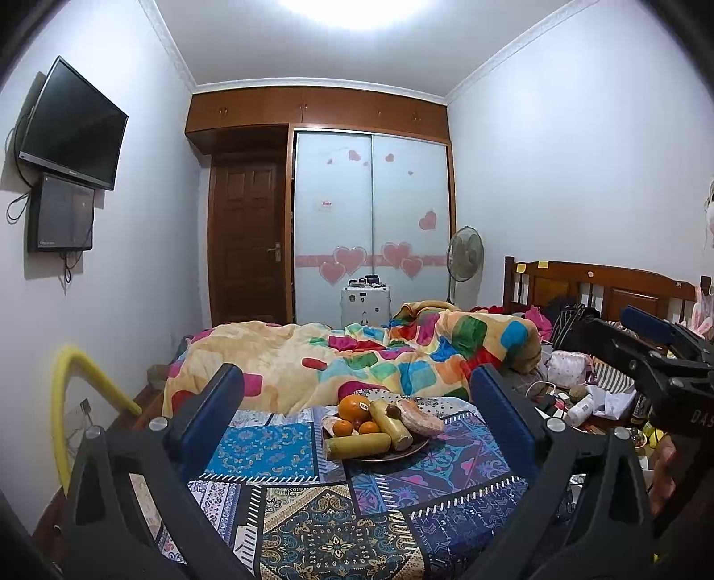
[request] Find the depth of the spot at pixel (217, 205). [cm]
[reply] That's 255.3cm.
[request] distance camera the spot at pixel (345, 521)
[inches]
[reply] 9.6in.
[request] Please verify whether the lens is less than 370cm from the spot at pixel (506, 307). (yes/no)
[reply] yes
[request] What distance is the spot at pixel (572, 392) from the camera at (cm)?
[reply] It's about 71.3cm away.
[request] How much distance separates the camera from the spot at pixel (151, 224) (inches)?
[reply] I'd say 59.1in.
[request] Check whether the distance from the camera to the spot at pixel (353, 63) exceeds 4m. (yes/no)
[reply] no
